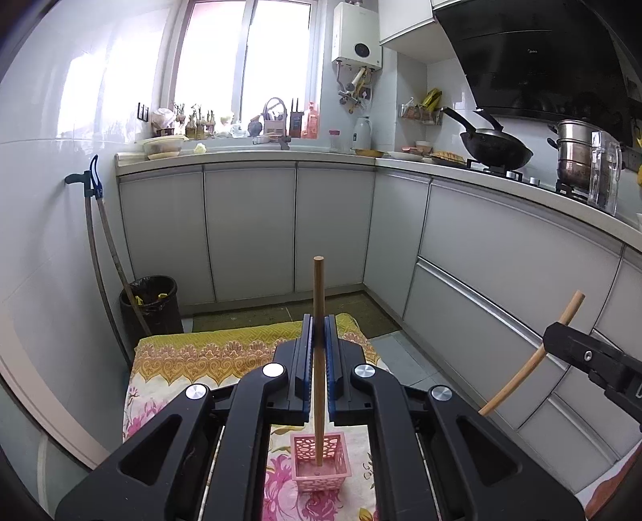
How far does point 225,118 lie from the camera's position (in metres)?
1.32

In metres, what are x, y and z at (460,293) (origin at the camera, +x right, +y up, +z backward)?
(0.485, -0.110, -0.759)

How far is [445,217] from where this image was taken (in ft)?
2.62

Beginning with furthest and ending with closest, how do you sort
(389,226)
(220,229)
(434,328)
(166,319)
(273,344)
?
(389,226)
(220,229)
(434,328)
(166,319)
(273,344)

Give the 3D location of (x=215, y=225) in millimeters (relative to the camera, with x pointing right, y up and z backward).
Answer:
(-457, 160, -992)

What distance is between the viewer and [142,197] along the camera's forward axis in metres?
0.82

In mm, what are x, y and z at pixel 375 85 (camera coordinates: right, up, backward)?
(387, 1260, -1411)

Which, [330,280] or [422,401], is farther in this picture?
[330,280]

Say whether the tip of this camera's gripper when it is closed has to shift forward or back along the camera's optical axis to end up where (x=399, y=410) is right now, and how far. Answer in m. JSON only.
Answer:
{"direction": "back", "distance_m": 0.071}

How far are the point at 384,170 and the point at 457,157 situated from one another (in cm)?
43.9

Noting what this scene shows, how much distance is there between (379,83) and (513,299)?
159.1 centimetres

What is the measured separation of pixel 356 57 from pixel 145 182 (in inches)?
57.67

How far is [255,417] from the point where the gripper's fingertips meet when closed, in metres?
0.08

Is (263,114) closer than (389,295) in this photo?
No

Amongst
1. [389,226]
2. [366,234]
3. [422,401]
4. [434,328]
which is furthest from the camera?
[366,234]

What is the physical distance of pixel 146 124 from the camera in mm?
1001

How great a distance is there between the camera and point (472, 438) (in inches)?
1.83

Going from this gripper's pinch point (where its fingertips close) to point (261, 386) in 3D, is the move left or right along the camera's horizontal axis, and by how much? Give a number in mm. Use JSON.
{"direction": "left", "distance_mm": 19}

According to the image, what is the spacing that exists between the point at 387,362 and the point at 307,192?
0.82m

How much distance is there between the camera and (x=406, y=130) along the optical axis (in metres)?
1.37

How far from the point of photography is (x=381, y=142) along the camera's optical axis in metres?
1.49

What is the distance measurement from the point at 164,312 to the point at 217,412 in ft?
2.93

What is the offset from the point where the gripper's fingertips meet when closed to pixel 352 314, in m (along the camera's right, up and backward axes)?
(0.164, -0.238, -1.144)

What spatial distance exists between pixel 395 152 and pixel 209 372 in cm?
141.0

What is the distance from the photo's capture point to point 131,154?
82.4 centimetres

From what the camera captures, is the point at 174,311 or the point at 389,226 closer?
the point at 174,311

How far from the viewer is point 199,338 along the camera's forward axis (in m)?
0.57
